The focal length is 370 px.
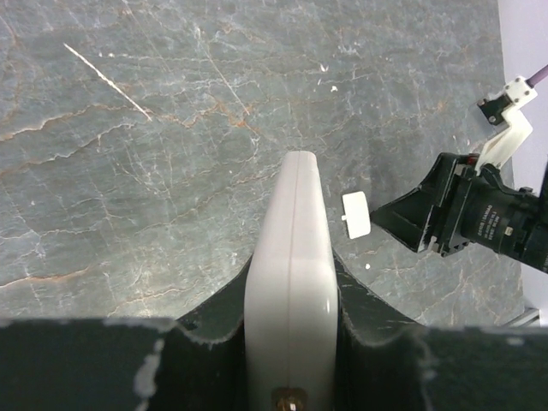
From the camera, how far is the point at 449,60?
0.57 meters

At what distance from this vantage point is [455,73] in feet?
1.90

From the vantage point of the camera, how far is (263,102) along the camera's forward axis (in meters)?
0.35

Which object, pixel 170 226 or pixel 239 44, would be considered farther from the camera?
pixel 239 44

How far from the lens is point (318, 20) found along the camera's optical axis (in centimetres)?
39.6

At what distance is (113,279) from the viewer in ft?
0.85

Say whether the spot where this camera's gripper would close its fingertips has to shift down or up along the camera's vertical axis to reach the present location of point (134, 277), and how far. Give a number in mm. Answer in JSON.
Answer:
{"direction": "down", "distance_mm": 32}

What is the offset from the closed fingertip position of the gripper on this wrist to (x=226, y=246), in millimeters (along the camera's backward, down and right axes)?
(-164, 14, -48)

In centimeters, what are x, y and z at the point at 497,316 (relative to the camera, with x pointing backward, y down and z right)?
(-60.7, 19.2, 38.6)

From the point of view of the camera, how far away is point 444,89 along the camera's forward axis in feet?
1.81

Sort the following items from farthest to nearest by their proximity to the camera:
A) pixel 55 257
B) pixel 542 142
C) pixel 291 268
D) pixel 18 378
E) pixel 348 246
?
pixel 542 142 → pixel 348 246 → pixel 55 257 → pixel 291 268 → pixel 18 378

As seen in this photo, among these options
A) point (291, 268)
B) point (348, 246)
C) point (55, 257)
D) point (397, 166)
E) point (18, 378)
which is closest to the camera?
point (18, 378)

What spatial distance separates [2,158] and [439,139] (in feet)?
1.68

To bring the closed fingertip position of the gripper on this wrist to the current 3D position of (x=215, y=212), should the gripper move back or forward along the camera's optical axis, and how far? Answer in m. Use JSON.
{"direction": "forward", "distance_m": 0.160}

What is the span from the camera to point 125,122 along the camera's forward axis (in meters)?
0.27

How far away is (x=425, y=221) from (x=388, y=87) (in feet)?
0.68

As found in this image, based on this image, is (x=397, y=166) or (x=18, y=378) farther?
(x=397, y=166)

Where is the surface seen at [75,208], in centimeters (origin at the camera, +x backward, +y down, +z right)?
(-25.0, 0.2, -12.9)

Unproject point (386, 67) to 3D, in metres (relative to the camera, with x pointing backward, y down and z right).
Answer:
(-0.465, -0.179, 0.146)

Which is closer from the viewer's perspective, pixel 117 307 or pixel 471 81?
pixel 117 307

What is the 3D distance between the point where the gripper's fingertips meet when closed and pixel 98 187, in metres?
0.17

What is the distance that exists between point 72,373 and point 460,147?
63.3 centimetres

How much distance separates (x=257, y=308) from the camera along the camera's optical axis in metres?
0.07

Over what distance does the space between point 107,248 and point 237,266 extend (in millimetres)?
104

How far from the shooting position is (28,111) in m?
0.24

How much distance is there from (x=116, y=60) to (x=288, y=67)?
16.2 centimetres

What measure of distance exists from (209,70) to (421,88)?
33.7 centimetres
